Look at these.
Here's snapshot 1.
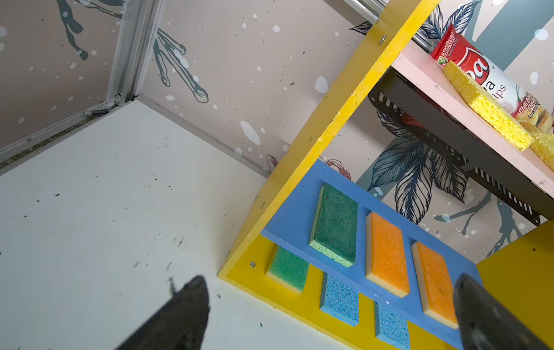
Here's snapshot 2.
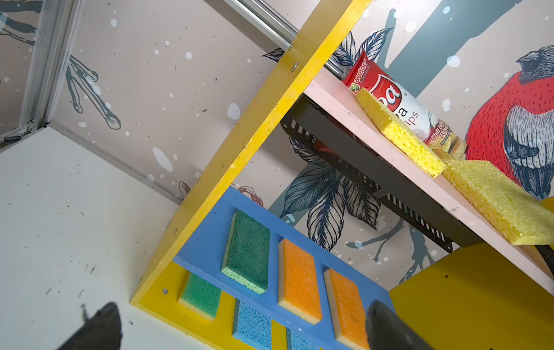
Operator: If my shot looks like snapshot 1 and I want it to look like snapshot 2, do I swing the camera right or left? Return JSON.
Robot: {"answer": "right"}
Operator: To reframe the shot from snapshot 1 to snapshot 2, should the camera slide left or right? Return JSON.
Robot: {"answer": "right"}
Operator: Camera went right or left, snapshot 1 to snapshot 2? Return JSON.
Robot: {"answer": "right"}
